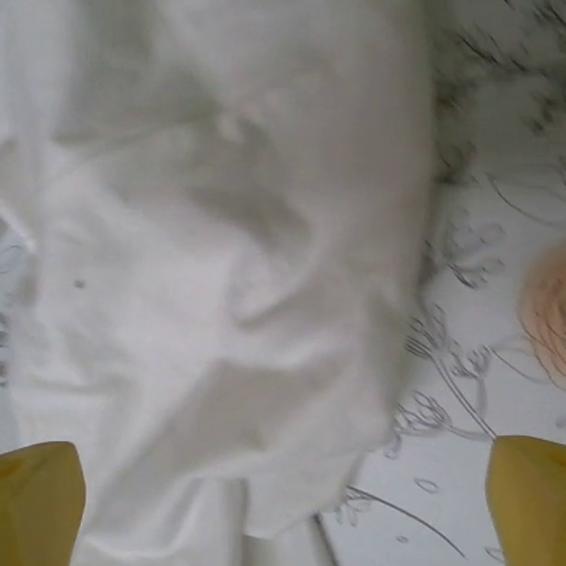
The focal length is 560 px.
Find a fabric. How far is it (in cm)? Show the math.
Pixel: (220, 73)
Edge pixels: (39, 253), (417, 253)
Apparent span = 417 - 39 = 378 px
True span ≈ 11.9 cm
Distance from the camera = focal length × true span / apparent span = 560 × 11.9 / 378 = 17.6 cm
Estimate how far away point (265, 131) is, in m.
0.172
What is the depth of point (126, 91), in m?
0.178
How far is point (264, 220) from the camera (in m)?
0.174
